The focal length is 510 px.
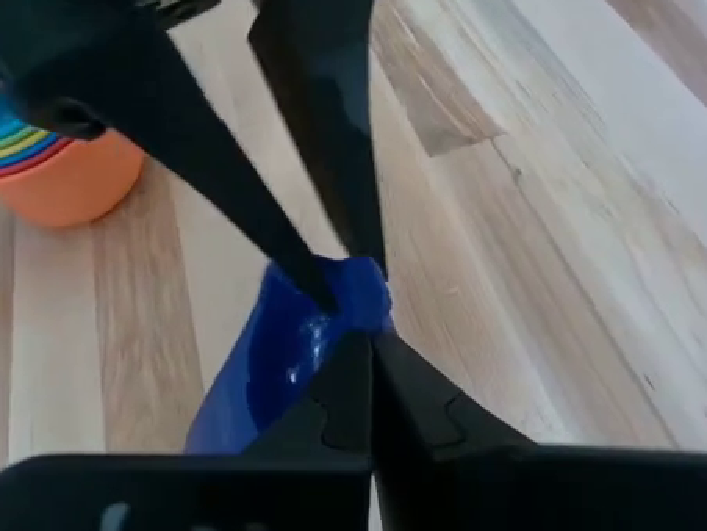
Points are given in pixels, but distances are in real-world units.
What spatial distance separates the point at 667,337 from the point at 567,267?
45mm

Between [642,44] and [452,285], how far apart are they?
0.580 ft

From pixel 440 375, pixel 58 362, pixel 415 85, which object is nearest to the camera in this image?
pixel 440 375

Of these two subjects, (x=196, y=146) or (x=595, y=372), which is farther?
(x=595, y=372)

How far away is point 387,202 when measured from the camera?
0.824 feet

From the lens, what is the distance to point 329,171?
121 mm

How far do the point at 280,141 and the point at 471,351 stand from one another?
15.0 centimetres

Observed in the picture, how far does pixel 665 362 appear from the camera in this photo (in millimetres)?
204

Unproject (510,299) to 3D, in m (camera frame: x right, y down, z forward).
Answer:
(0.066, 0.015, 0.222)

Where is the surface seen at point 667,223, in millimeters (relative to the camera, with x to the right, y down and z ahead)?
(136, -18, 232)

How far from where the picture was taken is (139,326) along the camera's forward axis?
232mm

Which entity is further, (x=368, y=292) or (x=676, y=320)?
(x=676, y=320)

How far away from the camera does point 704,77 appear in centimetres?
26.8

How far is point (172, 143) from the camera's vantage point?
101mm

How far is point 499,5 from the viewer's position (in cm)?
30.9

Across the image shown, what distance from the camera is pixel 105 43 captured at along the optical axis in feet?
0.30

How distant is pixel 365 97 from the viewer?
117 millimetres

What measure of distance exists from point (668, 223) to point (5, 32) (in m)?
0.25

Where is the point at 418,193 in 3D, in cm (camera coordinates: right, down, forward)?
(3.1, -3.5, 25.2)

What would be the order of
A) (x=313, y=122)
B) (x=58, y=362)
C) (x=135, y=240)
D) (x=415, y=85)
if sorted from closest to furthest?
(x=313, y=122) < (x=58, y=362) < (x=135, y=240) < (x=415, y=85)

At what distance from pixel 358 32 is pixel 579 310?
0.16m

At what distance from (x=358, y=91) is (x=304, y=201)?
14.3 centimetres
